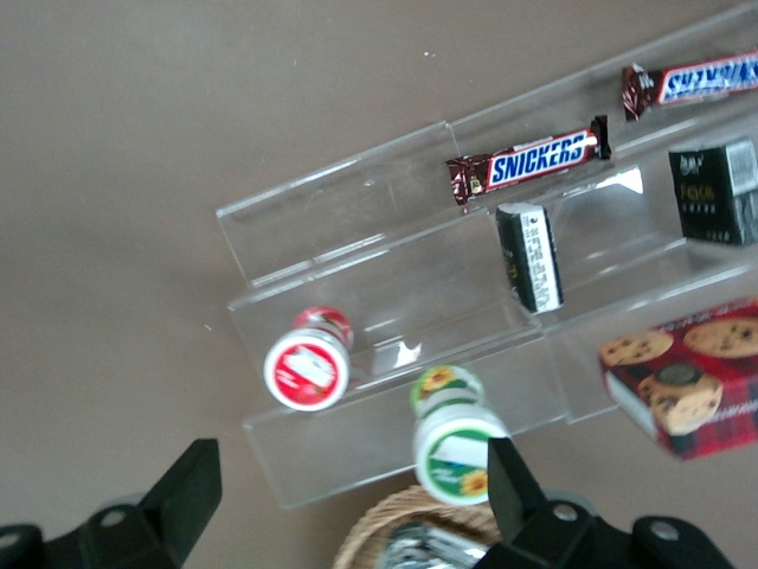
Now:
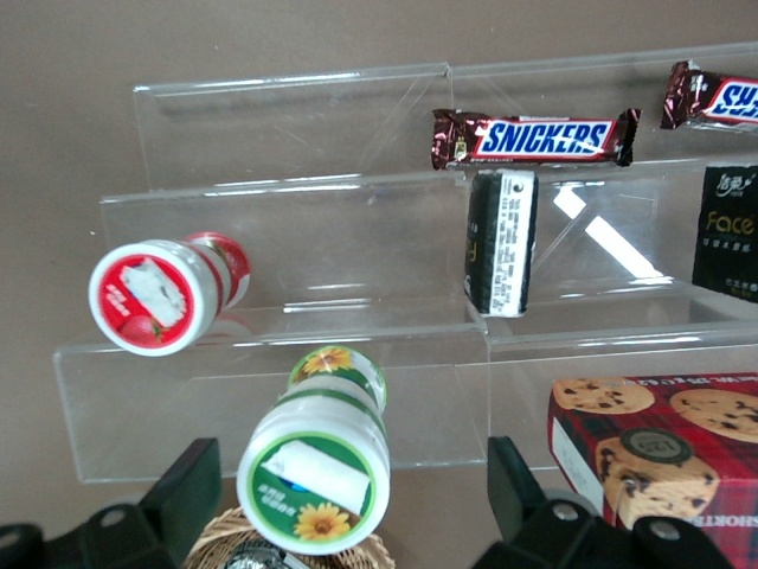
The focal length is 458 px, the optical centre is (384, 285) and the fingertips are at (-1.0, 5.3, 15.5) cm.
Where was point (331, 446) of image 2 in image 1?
[470, 434]
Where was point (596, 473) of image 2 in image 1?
[643, 403]
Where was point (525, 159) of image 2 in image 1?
[527, 178]
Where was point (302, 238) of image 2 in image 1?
[380, 292]
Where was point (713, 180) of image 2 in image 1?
[676, 162]
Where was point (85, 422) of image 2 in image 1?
[278, 467]
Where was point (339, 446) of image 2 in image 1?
[474, 432]
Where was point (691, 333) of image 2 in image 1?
[691, 281]
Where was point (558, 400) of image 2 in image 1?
[605, 360]
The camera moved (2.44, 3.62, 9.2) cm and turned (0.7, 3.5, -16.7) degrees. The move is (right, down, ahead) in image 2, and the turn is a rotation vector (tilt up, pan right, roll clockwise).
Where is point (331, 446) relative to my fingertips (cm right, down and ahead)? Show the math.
Same point in image 1: (470, 434)
Lens distortion: small
With the camera's turn undone = (470, 434) rotated by (-0.7, -3.5, 16.7) degrees = (395, 454)
Shift in x = 395 - 331 = 64 px
Pixels from centre = 395 - 384 = 11 px
Depth = (focal length × move right - pixels from centre × move ahead) / shift = (458 × 2.44 - 11 × 9.2) / 64 = (1117.52 - 101.2) / 64 = 1016.32 / 64 = 15.9 cm
Right of the camera = (x - centre x) × depth / focal length = (331 - 384) × 15.9 / 458 = -1.8 cm
Down from the camera = (y - centre y) × depth / focal length = (446 - 285) × 15.9 / 458 = 5.6 cm
Offset = (right, down, depth) - fingertips = (-1.8, 5.6, 15.9) - (-1.0, 5.3, 15.5) = (-0.8, 0.3, 0.4) cm
Between the fingers? yes
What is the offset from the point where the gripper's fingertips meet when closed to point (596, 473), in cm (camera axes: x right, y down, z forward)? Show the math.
Same point in image 1: (643, 403)
Lens distortion: small
With the camera's turn undone = (643, 403) rotated by (-0.7, -3.5, 16.7) degrees = (565, 469)
Shift in x = 565 - 596 = -31 px
Pixels from centre = 565 - 384 = 181 px
Depth = (focal length × move right - pixels from centre × move ahead) / shift = (458 × 2.44 - 181 × 9.2) / (-31) = (1117.52 - 1665.2) / (-31) = -547.68 / (-31) = 17.7 cm
Right of the camera ≈ 8.3 cm
Down from the camera ≈ 7.4 cm
Offset = (right, down, depth) - fingertips = (8.3, 7.4, 17.7) - (-1.0, 5.3, 15.5) = (9.3, 2.1, 2.2) cm
Between the fingers? no
